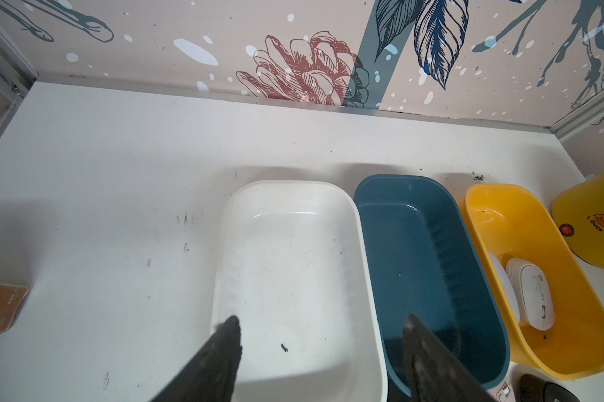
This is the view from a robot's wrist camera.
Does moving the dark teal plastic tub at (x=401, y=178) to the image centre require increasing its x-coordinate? no
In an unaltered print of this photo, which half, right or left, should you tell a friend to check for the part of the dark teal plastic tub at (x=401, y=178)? right
